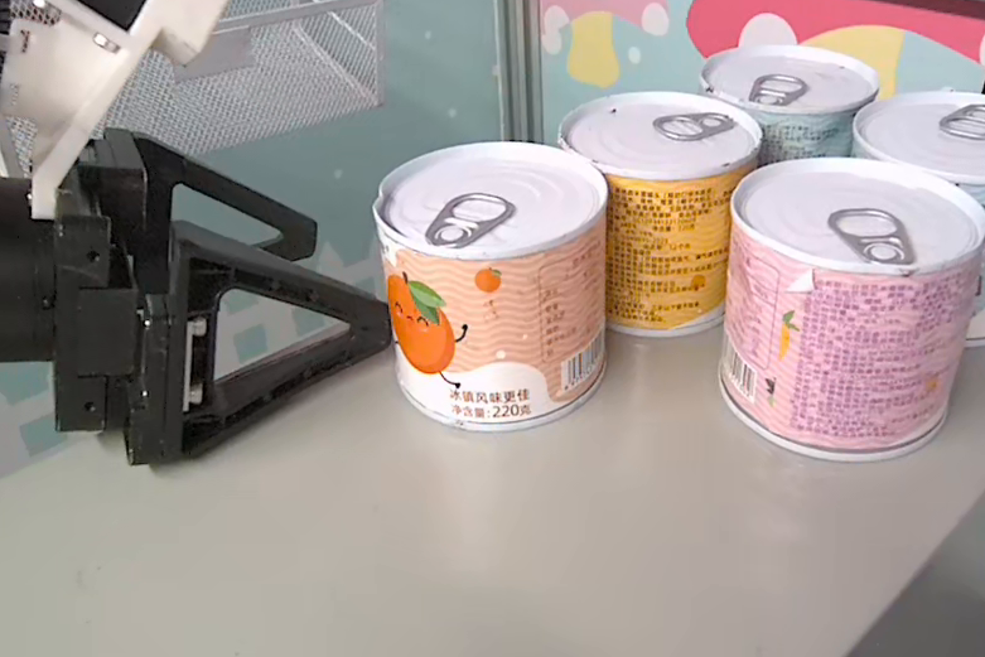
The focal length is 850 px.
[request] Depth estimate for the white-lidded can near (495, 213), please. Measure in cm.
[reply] 26.5 cm
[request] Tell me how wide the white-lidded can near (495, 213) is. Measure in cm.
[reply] 6.8 cm
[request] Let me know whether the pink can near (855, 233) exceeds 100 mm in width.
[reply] nope
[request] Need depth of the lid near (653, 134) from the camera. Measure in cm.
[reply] 31.9 cm
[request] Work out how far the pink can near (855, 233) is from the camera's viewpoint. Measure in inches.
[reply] 9.8 in
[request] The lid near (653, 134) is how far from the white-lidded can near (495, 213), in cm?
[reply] 8.4 cm
